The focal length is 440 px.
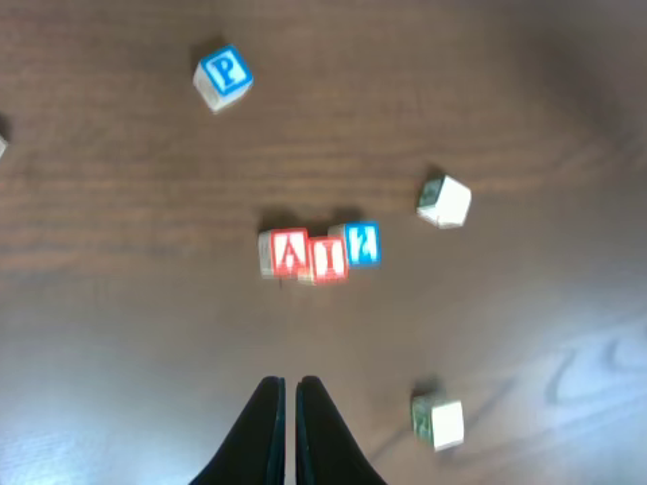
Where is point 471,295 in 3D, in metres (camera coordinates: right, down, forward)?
(0.140, 0.051, 0.433)

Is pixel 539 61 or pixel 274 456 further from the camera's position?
pixel 539 61

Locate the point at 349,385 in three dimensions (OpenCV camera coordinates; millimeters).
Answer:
(21, 121, 372)

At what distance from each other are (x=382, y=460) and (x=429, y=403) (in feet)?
0.210

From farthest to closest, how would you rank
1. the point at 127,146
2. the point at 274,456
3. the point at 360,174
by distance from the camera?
the point at 360,174
the point at 127,146
the point at 274,456

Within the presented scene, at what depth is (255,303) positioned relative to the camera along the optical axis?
0.341 m

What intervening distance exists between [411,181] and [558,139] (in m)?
0.203

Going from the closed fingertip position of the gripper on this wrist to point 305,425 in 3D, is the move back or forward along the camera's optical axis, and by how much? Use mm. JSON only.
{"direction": "back", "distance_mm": 25}

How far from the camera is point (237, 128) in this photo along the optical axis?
0.343m

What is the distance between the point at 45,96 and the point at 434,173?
328 mm

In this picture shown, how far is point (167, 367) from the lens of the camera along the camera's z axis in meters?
0.310

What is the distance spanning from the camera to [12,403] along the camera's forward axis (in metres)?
0.266

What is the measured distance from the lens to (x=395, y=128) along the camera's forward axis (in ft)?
1.336

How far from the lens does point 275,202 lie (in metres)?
0.353

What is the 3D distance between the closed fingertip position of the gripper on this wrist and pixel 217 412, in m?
0.258

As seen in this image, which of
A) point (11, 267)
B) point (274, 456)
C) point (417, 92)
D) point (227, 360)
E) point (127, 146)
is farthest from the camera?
point (417, 92)

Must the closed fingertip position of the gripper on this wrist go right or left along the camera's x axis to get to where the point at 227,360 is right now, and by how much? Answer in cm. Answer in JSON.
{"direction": "left", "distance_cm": 6.5}

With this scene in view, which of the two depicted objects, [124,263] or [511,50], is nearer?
[124,263]

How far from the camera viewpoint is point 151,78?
316mm

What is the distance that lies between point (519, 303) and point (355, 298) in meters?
0.189

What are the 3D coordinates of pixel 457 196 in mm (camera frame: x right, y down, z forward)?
(116, -41, 394)

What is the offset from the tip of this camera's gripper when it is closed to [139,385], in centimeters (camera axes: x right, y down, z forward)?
(-12.2, 6.8, 20.6)

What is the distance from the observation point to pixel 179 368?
31.4 centimetres

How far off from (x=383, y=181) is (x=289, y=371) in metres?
0.184

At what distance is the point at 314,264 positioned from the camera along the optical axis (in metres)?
0.332

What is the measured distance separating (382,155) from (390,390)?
20.8cm
